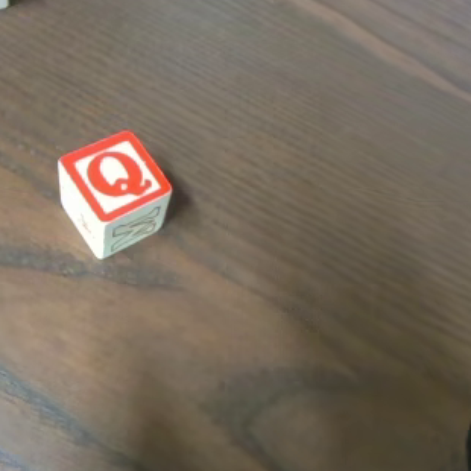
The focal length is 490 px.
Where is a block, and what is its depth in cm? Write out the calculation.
Location: (114, 187)
Endpoints: (84, 147), (144, 237)
Size in the image = √((144 − 84)² + (237 − 147)²) = 108 px
True size ≈ 4.0 cm
Distance from the camera = focal length × true size / size in the image = 490 × 4.0 / 108 = 18.1 cm
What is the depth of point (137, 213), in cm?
17.4
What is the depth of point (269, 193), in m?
0.22
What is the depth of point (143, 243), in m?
0.20
